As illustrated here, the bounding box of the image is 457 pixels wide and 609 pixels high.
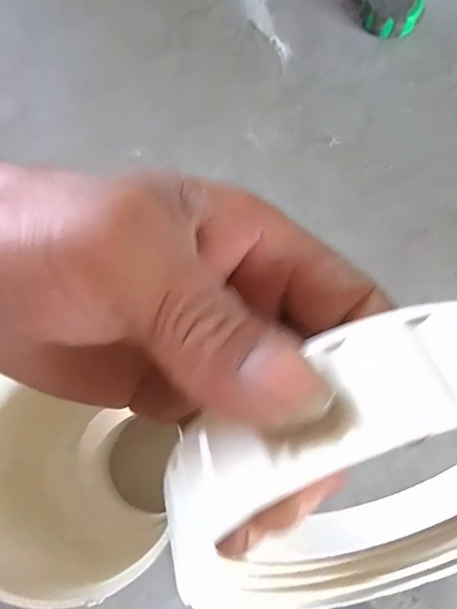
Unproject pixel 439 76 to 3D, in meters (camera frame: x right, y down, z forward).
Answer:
(0.282, -0.304, 0.712)

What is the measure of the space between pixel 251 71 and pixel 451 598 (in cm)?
67.4

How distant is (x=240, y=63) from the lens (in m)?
0.708

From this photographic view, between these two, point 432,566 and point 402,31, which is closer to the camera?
point 432,566

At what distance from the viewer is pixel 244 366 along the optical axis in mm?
109

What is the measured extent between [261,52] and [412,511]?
25.59 inches

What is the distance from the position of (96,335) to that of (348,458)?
64 mm

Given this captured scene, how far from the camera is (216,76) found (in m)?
0.706

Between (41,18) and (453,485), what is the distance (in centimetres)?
84.9

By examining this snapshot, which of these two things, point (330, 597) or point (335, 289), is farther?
point (330, 597)

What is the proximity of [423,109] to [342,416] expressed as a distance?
701 mm

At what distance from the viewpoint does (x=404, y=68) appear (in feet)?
2.354

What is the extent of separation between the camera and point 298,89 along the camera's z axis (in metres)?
0.710

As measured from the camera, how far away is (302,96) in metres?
0.709

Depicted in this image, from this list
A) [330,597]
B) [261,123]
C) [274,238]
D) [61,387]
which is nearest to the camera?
[274,238]

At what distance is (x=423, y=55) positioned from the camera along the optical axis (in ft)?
2.360

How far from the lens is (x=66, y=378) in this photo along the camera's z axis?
0.516 ft

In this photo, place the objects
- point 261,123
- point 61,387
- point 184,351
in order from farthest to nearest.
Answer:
point 261,123, point 61,387, point 184,351

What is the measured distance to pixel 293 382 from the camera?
0.355 ft

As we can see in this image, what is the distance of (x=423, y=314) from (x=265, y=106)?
641 millimetres

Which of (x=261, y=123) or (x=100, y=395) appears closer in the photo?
(x=100, y=395)

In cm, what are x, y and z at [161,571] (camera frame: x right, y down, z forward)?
(-7.0, 28.0, 53.6)

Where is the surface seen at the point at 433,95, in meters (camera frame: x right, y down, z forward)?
(0.273, -0.277, 0.707)
